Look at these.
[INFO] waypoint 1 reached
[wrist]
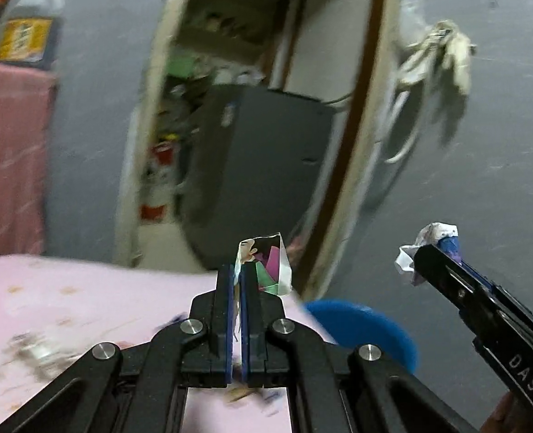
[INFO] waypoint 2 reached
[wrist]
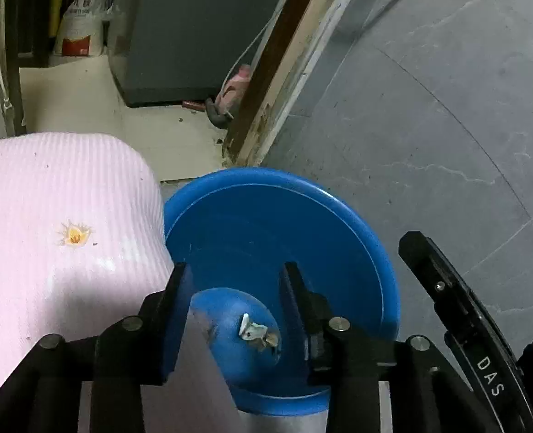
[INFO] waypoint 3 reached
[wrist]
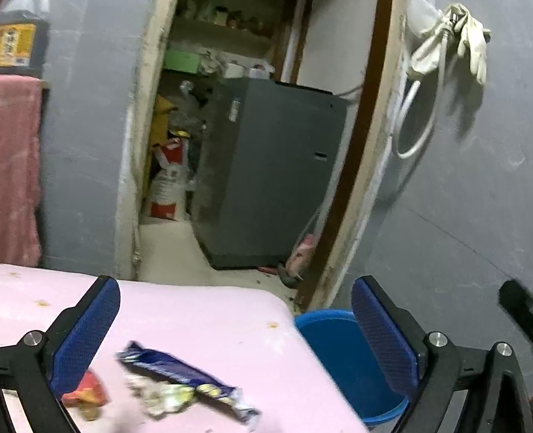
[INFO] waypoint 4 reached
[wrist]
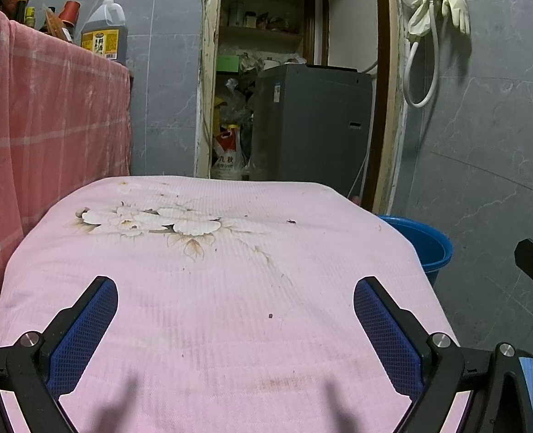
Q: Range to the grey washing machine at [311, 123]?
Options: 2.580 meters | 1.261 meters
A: 1.261 meters
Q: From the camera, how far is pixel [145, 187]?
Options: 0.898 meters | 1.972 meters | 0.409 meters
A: 0.409 meters
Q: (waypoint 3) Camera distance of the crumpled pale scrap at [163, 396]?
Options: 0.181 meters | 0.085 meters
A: 0.181 meters
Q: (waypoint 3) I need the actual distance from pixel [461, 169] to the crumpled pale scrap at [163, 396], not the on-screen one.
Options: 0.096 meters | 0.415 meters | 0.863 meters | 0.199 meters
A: 0.863 meters
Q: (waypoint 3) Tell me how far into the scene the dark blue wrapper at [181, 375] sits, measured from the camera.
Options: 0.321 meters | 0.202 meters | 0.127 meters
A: 0.202 meters
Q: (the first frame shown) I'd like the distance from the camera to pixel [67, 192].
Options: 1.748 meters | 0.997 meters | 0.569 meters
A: 0.569 meters
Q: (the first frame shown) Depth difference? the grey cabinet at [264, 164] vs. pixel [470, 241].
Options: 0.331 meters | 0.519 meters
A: 0.519 meters
